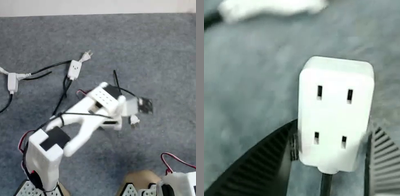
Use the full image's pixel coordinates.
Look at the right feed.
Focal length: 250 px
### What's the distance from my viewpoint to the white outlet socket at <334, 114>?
109 millimetres from the camera.

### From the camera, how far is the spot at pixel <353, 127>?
About 110 millimetres.

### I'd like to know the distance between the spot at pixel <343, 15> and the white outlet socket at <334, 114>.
roughly 42 millimetres

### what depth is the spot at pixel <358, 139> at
I'd say 113 millimetres.

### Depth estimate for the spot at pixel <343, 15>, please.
Approximately 104 millimetres.

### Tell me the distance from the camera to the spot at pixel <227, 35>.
Looks like 113 millimetres.

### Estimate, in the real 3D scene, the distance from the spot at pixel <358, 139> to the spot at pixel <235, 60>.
It's about 66 millimetres.

